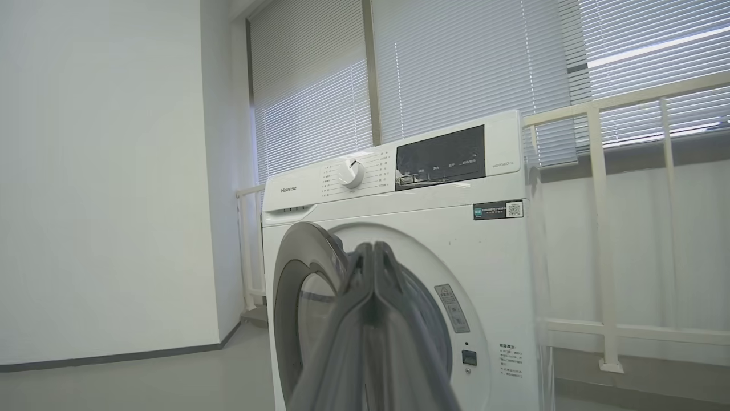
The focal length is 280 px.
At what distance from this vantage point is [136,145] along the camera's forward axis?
1.49 meters

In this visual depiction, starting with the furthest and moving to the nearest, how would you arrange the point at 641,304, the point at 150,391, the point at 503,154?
1. the point at 150,391
2. the point at 641,304
3. the point at 503,154

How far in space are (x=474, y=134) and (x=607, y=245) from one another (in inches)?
34.72

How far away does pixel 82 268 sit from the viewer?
1359 millimetres

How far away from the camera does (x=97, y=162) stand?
1416 mm

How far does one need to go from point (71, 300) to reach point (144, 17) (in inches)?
60.61

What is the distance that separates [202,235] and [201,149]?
48.8 cm

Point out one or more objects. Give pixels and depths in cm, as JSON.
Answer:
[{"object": "black code label", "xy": [497, 210], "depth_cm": 38.7}]

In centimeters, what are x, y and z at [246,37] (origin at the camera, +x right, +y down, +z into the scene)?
(-90.6, -127.6, 213.8)

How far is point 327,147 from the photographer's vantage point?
1.80 meters

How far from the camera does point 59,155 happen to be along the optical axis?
134.9cm

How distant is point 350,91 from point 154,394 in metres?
1.73

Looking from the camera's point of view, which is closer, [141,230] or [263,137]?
[141,230]

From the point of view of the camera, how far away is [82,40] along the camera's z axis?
4.591 feet

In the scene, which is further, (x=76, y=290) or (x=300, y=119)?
(x=300, y=119)

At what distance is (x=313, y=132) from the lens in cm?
184.7

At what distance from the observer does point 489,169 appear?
0.40 m

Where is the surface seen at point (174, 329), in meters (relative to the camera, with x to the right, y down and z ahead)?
(-1.026, 0.682, 1.489)
